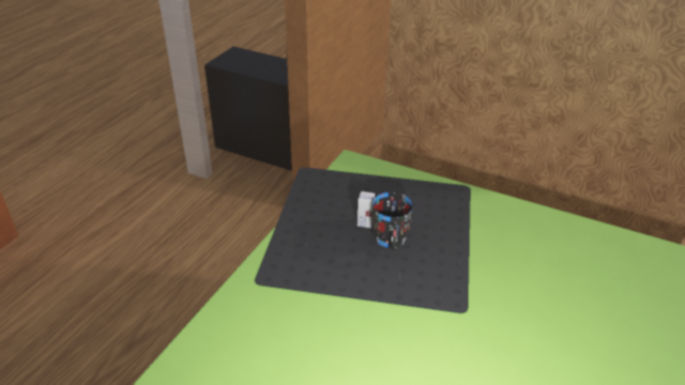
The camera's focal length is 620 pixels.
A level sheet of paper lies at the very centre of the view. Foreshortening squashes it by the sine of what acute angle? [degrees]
37°
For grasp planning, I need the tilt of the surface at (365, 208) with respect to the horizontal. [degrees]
90°
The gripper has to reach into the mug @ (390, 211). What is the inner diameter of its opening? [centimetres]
7.3 cm
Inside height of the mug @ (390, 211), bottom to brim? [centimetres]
7.5 cm
